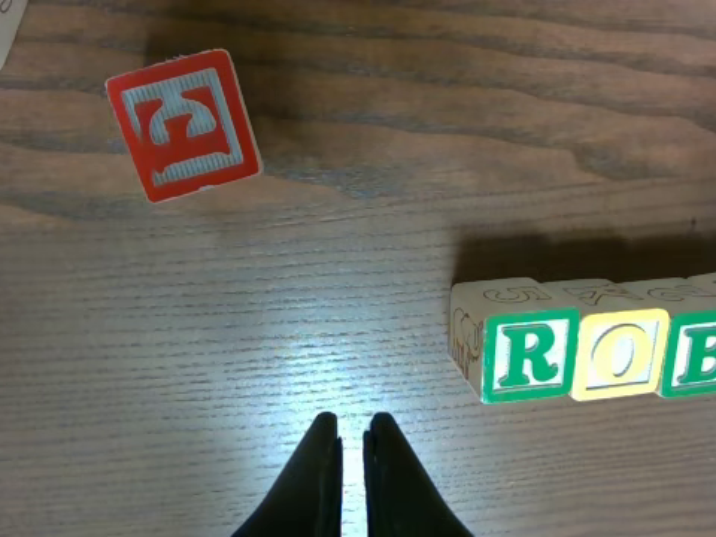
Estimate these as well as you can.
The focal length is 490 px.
In camera coordinates, the spot at pixel (x=132, y=399) has a depth of 16.2 cm.
From the spot at pixel (x=422, y=254) to the spot at pixel (x=132, y=399) it is 11.0 cm.
From the spot at pixel (x=488, y=476) to the spot at pixel (x=348, y=431) it is 6.3 cm.
Relative to the camera, the spot at pixel (x=364, y=26) sits at a depth of 14.1 cm.
The z-distance from the camera to the spot at pixel (x=557, y=255) is 17.1 cm.
